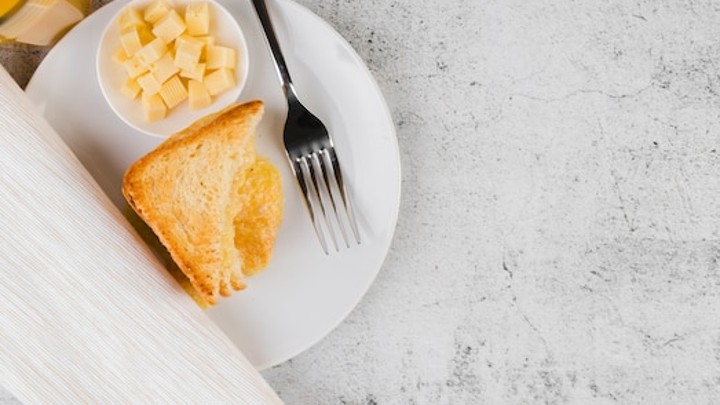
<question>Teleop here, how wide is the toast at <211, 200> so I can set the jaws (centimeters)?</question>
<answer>Just about 6.9 centimeters.</answer>
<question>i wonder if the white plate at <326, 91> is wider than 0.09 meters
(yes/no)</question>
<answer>Yes</answer>
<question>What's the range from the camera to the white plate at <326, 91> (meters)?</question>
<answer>That's 0.546 meters.</answer>
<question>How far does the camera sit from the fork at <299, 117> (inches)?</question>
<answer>The camera is 21.3 inches from the fork at <299, 117>.</answer>
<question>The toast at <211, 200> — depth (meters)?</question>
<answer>0.515 meters, roughly.</answer>
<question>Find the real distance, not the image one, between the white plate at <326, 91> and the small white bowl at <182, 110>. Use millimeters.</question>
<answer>Just about 69 millimeters.</answer>
